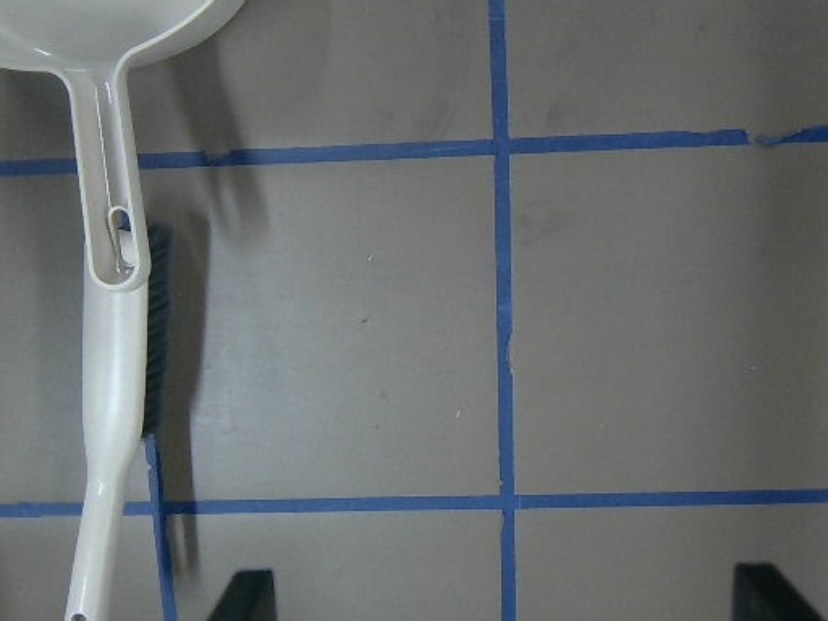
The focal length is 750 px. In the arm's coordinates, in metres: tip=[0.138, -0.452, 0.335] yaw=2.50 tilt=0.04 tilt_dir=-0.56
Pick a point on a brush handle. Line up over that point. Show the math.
Brush handle: pixel (114, 314)
Going straight down, the gripper lands at: (487, 348)
Error right in the picture: about -0.220 m
Error up in the picture: about 0.033 m
Picture right, in the arm's axes = (cos(yaw), sin(yaw)) = (cos(2.50), sin(2.50)) = (-0.801, 0.598)
Picture up, in the arm's axes = (-sin(yaw), cos(yaw)) = (-0.598, -0.801)
Move = error right * picture right + error up * picture up = -0.220 * (-0.801, 0.598) + 0.033 * (-0.598, -0.801) = (0.156, -0.158) m
Goal = tip + move = (0.138, -0.452) + (0.156, -0.158) = (0.294, -0.610) m
Distance to move = sqrt(0.156^2 + (-0.158)^2) = 0.222 m
Lined up before the move (within 0.02 m)? 0.222 >= 0.02, so no
